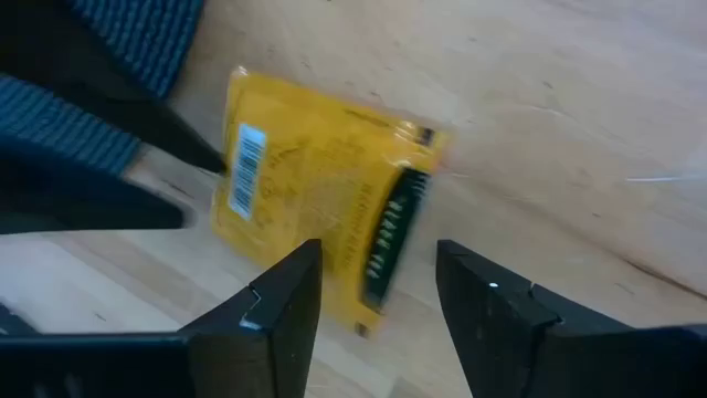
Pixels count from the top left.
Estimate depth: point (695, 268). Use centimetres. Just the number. 8.7
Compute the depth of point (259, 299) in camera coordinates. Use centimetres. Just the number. 6.7
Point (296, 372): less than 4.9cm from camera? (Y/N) N
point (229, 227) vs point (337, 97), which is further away point (229, 227)
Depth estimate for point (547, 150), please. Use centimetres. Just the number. 9.2
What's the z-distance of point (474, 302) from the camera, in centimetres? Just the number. 8.1
